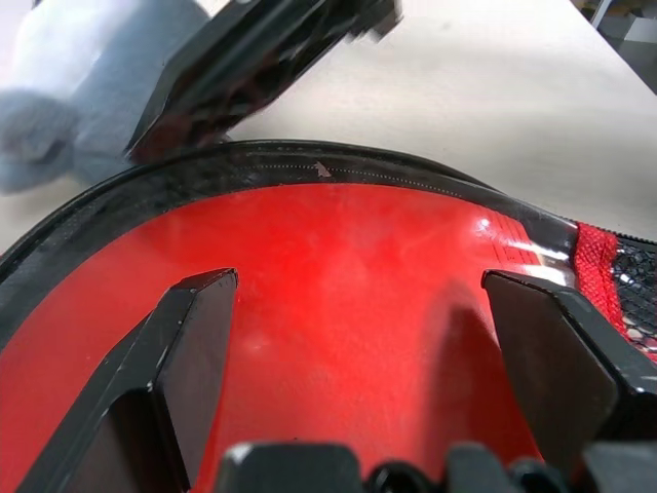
The point at (189,319) lies at roughly 0.07 meters from the camera.
The distance from the camera to the point at (597,71) is 0.29 meters.
Measured in 3D, the distance from the point at (597,71) to the point at (246,268) is 0.31 meters.
The point at (246,268) has a depth from the camera of 0.12 meters.
The point at (215,420) sits 0.09 meters from the camera.
